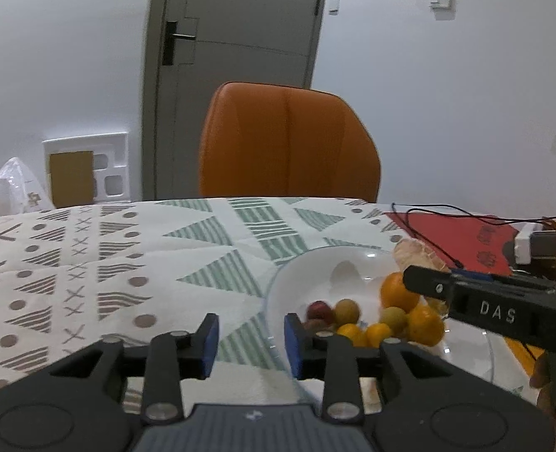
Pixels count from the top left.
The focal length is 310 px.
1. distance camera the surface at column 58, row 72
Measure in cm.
107.3cm.
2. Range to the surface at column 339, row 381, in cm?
7.1cm.
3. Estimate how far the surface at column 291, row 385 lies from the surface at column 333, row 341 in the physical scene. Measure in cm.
12.8cm.
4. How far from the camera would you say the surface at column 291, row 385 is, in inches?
7.9in.
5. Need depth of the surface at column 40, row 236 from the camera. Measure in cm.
29.0cm.
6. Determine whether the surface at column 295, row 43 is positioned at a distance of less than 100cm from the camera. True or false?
False.
